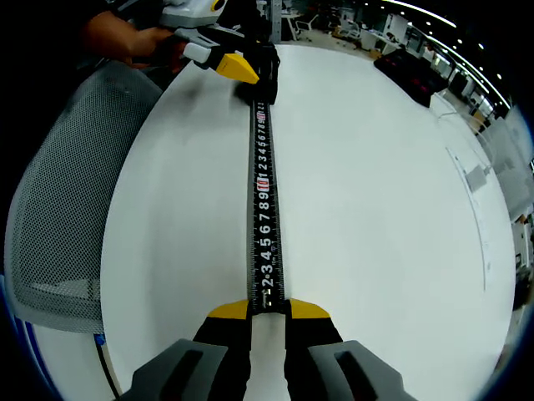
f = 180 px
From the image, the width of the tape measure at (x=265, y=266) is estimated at 2.2 cm.
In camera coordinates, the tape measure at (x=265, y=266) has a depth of 11.5 cm.
